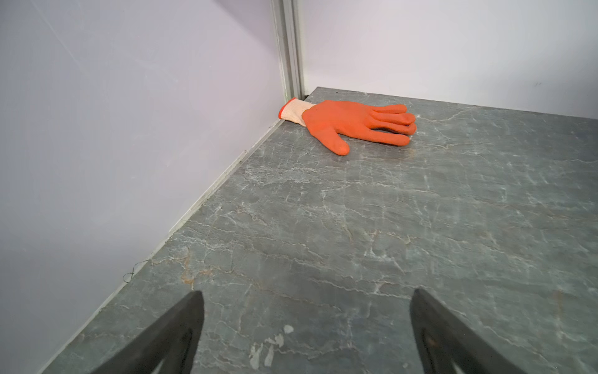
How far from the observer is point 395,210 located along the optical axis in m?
0.233

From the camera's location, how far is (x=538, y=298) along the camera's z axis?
0.541 feet

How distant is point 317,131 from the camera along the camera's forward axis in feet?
1.078

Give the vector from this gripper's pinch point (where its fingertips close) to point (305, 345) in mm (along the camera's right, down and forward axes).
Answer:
(4, 66, 66)

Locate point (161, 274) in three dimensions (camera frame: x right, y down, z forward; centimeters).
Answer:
(-14.3, 8.7, 21.4)

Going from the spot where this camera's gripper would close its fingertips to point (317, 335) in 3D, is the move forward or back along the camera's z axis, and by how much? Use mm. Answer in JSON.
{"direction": "forward", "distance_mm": 70}

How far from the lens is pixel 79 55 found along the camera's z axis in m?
0.178

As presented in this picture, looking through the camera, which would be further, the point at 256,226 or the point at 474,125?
the point at 474,125

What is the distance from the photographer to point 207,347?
167 mm

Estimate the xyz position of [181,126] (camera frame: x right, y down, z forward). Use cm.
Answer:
(-15.3, -7.0, 26.8)

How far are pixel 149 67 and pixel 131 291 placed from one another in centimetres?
21.9

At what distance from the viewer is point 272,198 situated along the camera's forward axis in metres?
0.266

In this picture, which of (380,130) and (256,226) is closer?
(256,226)

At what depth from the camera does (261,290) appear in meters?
0.193

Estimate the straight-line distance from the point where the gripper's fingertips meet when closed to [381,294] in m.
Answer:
0.115

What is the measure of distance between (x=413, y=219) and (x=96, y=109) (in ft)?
1.073

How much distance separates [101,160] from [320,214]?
0.227m

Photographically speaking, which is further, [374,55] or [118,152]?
[374,55]

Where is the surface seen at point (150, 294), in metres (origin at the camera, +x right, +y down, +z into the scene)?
(-0.145, 0.100, 0.202)

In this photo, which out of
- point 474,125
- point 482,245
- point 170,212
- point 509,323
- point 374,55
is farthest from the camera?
point 374,55

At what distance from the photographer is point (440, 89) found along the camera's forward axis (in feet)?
1.211

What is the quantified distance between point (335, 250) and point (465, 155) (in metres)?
0.217

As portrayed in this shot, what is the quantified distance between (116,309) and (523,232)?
1.291 ft

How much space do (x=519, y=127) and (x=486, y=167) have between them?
11.3 cm

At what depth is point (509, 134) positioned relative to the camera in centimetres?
29.6

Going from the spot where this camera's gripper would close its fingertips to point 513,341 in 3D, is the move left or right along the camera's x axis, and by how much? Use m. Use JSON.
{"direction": "right", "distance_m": 0.153}

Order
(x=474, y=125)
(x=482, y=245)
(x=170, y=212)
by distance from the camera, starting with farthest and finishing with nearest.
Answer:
(x=474, y=125), (x=170, y=212), (x=482, y=245)
